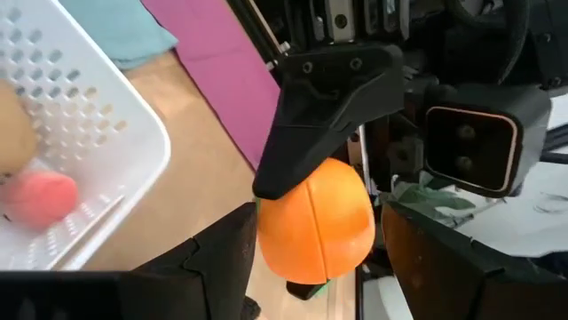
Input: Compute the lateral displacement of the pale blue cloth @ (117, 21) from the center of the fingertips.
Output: left: 178 mm
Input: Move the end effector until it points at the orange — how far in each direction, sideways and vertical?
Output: right: 1 mm / down: 3 mm
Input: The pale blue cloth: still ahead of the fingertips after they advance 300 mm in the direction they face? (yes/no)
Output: no
